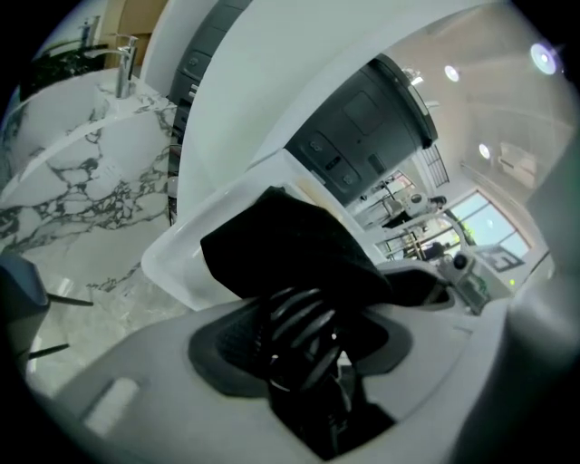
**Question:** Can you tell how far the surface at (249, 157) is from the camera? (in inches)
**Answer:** approx. 11.1 in

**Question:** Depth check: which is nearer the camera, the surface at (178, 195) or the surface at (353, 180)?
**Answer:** the surface at (178, 195)

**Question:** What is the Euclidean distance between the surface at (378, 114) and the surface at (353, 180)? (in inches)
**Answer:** approx. 13.2 in

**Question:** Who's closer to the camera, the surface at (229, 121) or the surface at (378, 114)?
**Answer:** the surface at (229, 121)

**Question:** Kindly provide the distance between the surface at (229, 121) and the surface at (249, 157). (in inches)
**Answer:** approx. 3.6 in

